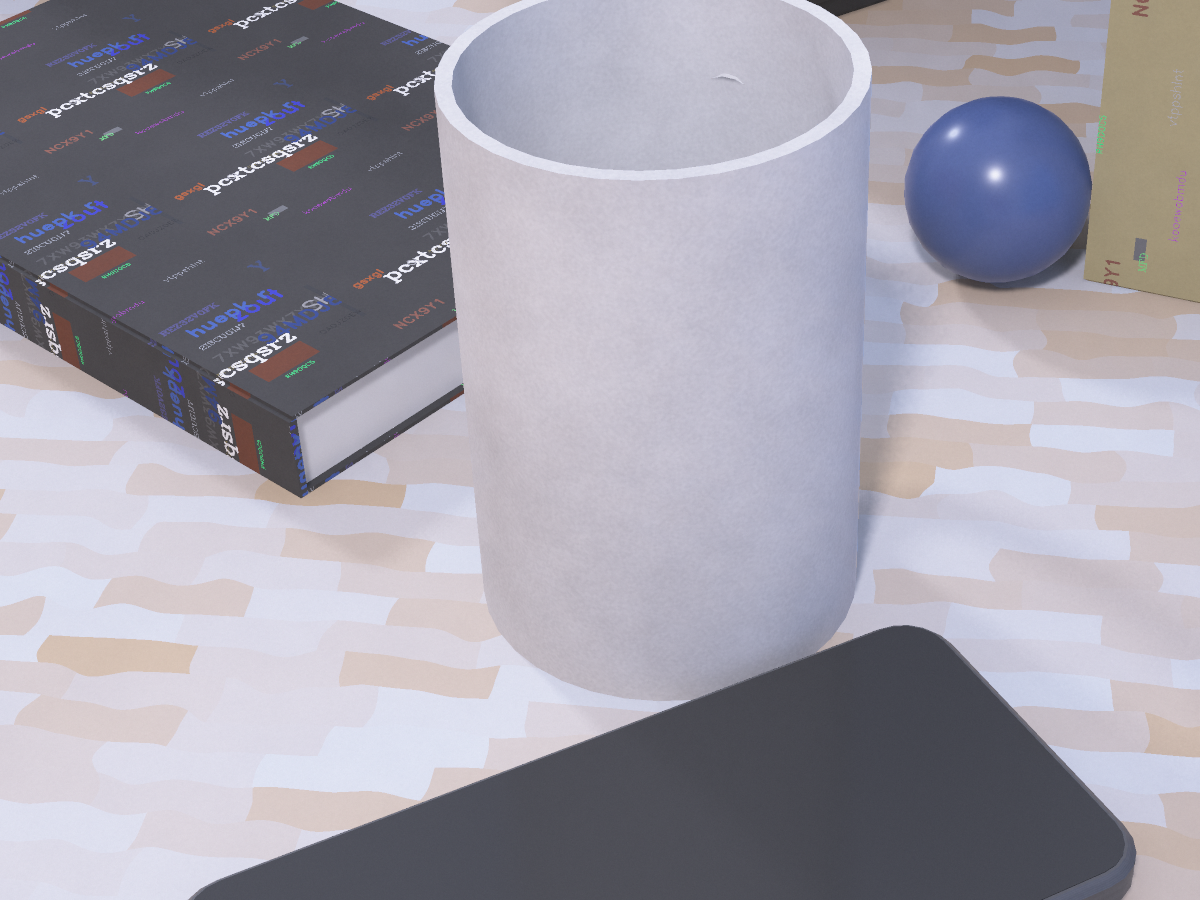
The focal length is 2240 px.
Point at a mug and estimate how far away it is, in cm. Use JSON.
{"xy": [661, 330], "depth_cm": 36.9}
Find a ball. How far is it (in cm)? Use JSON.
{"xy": [997, 189], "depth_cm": 49.8}
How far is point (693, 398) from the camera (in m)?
0.377
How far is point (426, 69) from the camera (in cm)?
58.2
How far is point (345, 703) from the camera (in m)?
0.422
